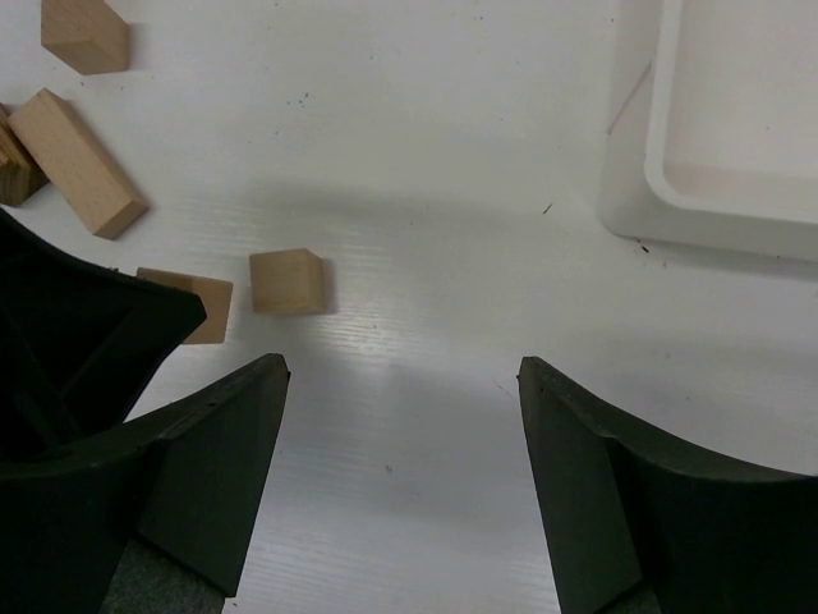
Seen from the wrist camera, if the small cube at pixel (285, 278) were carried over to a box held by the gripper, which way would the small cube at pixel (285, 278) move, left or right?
right
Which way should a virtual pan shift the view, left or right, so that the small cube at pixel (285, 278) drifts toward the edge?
right
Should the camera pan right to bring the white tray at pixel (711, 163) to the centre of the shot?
yes
